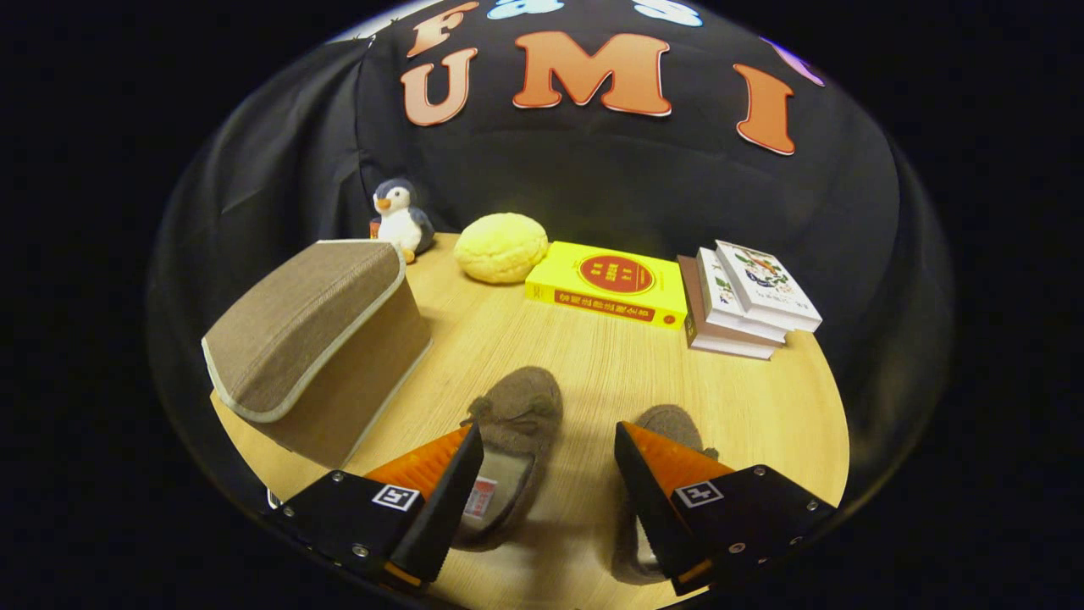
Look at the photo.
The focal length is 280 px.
If the robot pushed the plush penguin sideways toward the yellow book, would it push to the right or left, as seen by the camera? -> right
Suppose someone rolled the yellow book directly at the plush penguin. Would it head toward the left or right of the photo? -> left
Does dragging the brown fabric storage box near (x=318, y=343) rightward take it away from the middle of the image? -> no
Suppose a toy car drives from the brown fabric storage box near (x=318, y=343) straight to the photo's right side. Does it have to cross the middle of the photo? -> yes
